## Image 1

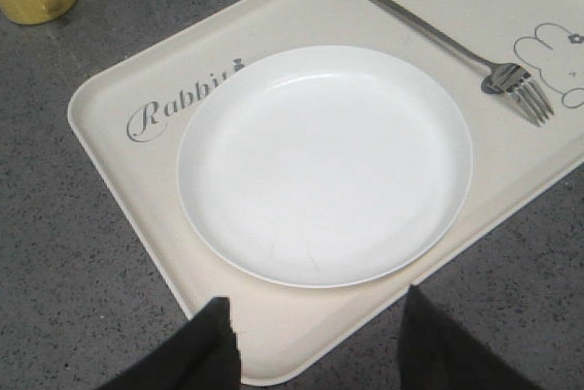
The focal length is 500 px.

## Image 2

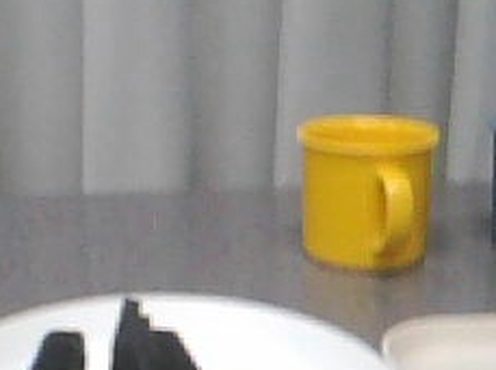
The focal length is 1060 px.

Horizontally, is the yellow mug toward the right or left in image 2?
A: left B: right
B

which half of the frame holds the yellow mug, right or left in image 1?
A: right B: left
B

